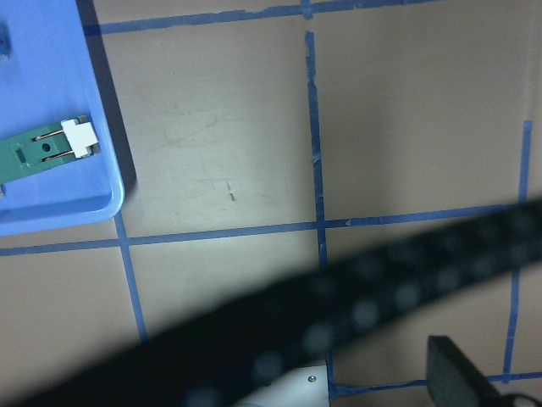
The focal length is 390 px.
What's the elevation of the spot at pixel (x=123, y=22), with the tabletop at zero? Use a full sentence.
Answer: The spot at pixel (x=123, y=22) is 0.0 cm above the tabletop.
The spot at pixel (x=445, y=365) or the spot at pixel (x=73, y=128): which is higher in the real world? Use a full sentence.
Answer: Of the spot at pixel (x=445, y=365) and the spot at pixel (x=73, y=128), the spot at pixel (x=445, y=365) is higher.
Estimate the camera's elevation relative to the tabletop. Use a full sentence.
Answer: The lens's height over the tabletop is 44.7 cm.
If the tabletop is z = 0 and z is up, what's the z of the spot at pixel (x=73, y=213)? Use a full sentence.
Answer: The spot at pixel (x=73, y=213) is 2.6 cm above the tabletop.
